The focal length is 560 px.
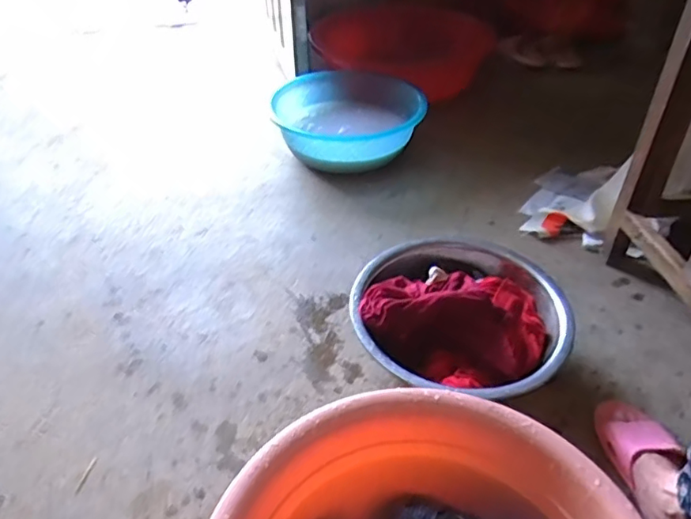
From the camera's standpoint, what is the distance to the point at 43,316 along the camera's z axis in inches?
40.10

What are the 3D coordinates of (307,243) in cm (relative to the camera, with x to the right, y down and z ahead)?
(-8.1, -3.4, 119.6)

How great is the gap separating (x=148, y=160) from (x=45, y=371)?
37.88 inches

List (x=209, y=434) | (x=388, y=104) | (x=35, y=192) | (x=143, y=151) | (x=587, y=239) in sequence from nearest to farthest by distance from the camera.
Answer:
(x=209, y=434) → (x=587, y=239) → (x=35, y=192) → (x=388, y=104) → (x=143, y=151)

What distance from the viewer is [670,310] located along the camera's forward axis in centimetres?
103.8

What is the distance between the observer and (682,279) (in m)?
0.904

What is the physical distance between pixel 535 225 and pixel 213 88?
4.253ft

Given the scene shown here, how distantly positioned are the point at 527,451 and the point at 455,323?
0.220 m

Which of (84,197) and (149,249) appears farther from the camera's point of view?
(84,197)

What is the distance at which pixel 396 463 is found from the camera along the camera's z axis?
0.697 meters

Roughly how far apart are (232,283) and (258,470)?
0.517m

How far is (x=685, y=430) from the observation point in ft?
2.691

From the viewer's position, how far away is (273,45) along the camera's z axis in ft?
6.556

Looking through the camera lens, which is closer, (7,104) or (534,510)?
(534,510)

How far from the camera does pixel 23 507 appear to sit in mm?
749

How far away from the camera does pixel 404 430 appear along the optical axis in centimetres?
68.6

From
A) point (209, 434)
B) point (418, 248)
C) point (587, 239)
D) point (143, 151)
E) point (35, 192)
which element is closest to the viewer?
point (209, 434)

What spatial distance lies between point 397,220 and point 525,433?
2.239 feet

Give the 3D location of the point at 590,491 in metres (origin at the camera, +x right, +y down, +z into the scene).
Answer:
(0.262, 0.248, 0.603)

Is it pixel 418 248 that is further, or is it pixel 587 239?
pixel 587 239

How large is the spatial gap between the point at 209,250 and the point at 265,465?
636 millimetres

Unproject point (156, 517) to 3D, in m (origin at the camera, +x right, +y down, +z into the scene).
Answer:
(-0.249, 0.339, 0.741)

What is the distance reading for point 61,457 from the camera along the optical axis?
2.645ft
